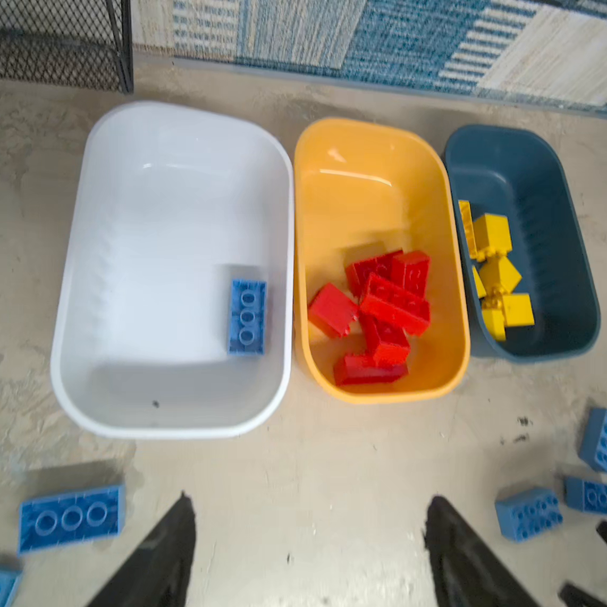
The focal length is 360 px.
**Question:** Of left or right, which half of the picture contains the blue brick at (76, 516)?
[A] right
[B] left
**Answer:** [B]

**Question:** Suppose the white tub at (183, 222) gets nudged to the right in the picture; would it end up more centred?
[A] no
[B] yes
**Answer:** [B]

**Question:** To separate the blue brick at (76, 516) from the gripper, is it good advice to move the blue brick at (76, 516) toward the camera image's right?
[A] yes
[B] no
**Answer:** [B]

